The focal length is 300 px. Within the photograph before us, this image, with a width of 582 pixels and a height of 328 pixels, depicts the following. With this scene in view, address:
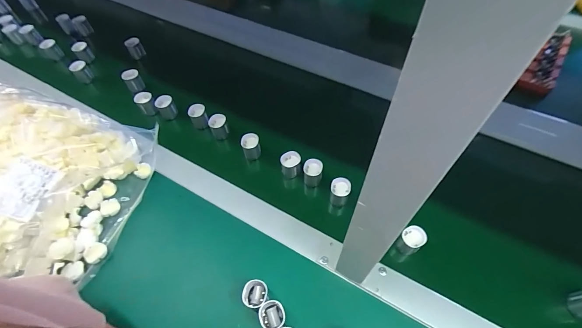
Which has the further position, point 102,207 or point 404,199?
point 102,207

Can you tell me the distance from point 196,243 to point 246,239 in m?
0.072

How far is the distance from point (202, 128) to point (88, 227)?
9.45 inches

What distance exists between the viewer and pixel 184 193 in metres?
0.467

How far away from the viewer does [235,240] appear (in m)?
0.422

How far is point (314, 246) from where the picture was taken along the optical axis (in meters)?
0.409

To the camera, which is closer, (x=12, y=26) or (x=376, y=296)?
(x=376, y=296)

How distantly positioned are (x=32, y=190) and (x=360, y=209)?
45.9 centimetres

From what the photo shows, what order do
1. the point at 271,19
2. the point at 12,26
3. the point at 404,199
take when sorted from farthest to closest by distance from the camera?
the point at 271,19
the point at 12,26
the point at 404,199

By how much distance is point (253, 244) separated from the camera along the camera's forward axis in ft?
1.364

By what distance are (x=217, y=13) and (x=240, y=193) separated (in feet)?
1.808

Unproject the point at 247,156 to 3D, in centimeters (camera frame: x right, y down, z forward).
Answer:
(-7.3, -1.2, 49.9)

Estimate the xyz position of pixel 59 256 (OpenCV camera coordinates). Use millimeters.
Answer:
(-312, 125, 400)

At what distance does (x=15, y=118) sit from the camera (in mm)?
472

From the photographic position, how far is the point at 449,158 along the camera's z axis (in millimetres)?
140

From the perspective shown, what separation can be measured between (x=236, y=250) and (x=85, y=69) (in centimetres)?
54.0

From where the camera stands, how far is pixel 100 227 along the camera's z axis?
439mm

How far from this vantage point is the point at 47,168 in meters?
0.431

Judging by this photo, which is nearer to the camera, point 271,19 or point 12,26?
point 12,26

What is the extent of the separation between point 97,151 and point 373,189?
0.472 meters

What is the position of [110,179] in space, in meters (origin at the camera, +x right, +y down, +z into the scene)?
(-0.292, 0.024, 0.480)

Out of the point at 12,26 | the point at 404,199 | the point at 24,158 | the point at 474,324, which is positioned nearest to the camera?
the point at 404,199

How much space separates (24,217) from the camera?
1.312 feet
